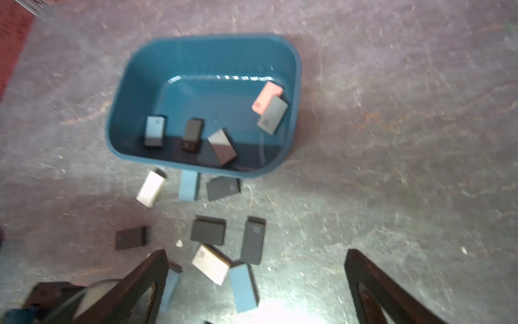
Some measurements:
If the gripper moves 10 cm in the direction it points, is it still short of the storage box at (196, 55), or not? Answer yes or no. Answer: Yes.
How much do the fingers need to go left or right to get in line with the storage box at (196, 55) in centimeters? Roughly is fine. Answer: 9 to the left
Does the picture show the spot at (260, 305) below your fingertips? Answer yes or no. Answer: Yes.
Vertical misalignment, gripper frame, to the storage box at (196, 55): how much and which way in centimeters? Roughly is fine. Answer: 10 up
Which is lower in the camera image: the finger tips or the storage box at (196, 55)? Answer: The finger tips.
